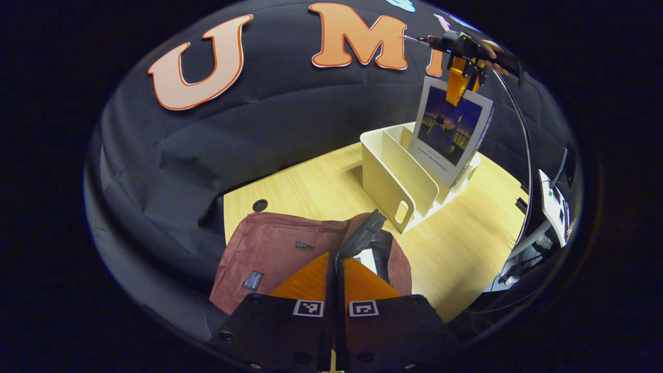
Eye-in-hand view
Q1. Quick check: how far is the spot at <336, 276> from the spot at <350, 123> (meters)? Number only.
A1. 0.585

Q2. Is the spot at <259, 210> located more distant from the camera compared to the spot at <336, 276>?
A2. Yes.

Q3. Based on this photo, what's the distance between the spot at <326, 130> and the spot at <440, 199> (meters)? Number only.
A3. 0.460

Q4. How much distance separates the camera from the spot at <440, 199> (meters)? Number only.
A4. 0.426

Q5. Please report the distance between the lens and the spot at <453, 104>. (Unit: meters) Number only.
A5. 0.206

